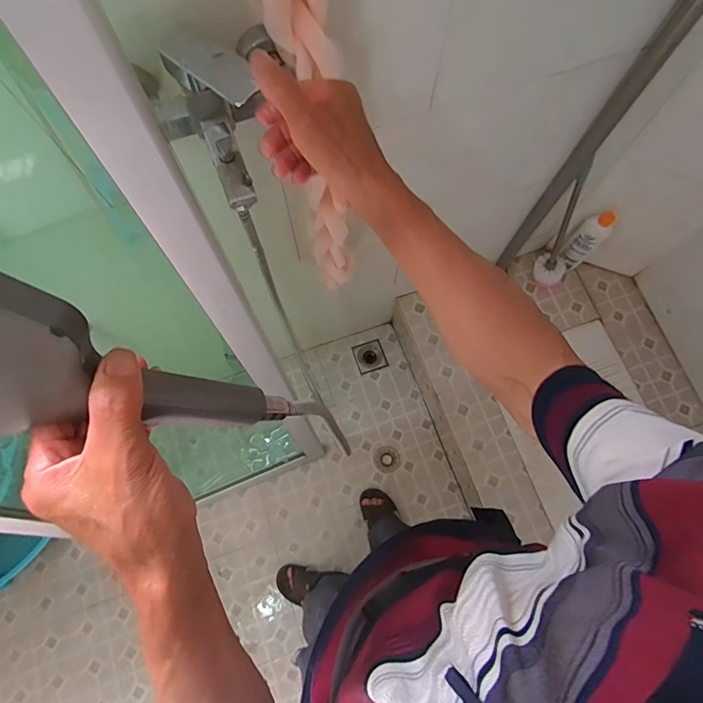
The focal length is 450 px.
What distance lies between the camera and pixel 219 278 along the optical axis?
50.4 cm

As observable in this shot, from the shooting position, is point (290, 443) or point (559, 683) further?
point (290, 443)

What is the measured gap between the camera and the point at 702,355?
1.17 m

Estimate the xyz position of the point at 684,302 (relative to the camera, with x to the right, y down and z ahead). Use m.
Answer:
(0.831, -0.121, 1.133)

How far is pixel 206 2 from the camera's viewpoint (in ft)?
1.32

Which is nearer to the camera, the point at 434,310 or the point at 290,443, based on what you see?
the point at 434,310

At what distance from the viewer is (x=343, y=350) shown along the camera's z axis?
4.937 feet

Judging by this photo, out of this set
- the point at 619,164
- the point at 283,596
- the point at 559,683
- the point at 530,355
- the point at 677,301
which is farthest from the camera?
the point at 283,596

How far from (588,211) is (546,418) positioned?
104.7 centimetres

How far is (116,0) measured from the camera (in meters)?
0.38

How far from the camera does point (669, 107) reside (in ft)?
2.78

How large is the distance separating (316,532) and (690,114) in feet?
4.28

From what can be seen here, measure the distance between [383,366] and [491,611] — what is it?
3.964ft

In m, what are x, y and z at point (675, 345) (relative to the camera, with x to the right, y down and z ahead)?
(0.887, -0.017, 1.242)

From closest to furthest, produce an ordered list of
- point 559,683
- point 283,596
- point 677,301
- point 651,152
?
point 559,683 < point 651,152 < point 677,301 < point 283,596

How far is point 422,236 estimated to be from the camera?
14.50 inches

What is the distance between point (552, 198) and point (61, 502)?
1.08 metres

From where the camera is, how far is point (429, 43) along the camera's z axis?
0.54 m

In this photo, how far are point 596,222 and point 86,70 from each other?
114.9 centimetres

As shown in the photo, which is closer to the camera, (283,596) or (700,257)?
(700,257)

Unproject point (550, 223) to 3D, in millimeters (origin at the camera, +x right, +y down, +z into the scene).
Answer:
(559, -358, 1277)

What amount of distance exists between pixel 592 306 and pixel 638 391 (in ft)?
0.87

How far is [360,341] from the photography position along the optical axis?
151.2 centimetres
